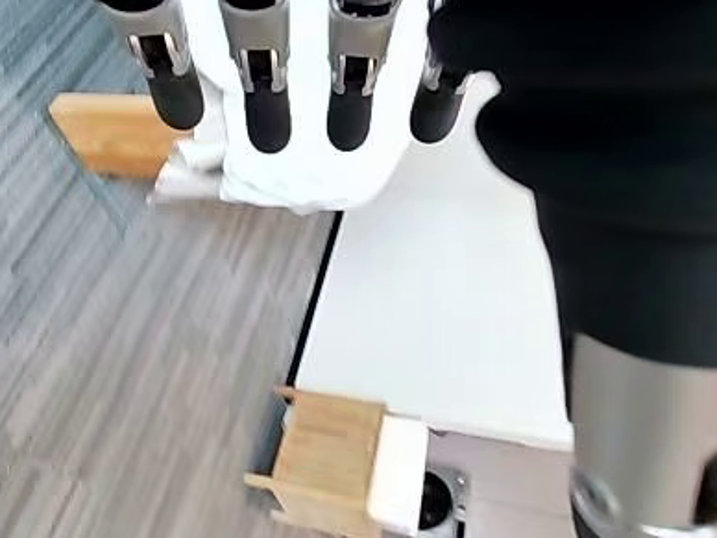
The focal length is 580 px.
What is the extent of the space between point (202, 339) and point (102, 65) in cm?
66.3

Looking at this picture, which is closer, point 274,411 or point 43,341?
point 43,341

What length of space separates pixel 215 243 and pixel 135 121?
56.7 cm

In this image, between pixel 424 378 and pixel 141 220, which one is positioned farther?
pixel 424 378

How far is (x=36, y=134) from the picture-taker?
0.881 metres

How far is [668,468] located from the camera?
0.303 feet

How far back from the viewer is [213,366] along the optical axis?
146.5 cm

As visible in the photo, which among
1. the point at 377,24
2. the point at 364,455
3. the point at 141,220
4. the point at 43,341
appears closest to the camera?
the point at 377,24

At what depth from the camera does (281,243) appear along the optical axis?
1.778 metres

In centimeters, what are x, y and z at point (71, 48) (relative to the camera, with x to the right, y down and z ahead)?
(-46.0, -35.3, 92.8)

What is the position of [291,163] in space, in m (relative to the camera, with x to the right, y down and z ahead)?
(-0.095, -0.148, 0.808)

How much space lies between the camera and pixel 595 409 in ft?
0.309

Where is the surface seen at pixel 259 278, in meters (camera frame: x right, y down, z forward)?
(-0.284, 0.026, 1.660)

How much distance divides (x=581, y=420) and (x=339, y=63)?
99 mm

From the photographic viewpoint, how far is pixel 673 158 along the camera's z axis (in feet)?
0.199

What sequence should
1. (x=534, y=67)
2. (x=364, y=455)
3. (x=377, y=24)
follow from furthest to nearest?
1. (x=364, y=455)
2. (x=377, y=24)
3. (x=534, y=67)

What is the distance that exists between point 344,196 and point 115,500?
0.789 metres

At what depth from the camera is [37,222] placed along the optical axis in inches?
35.35

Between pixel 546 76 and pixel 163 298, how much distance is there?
1249 mm

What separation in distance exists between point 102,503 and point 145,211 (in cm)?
56.4

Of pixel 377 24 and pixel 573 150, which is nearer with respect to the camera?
pixel 573 150

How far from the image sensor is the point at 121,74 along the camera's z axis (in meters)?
1.042

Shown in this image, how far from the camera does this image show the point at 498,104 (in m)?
0.075
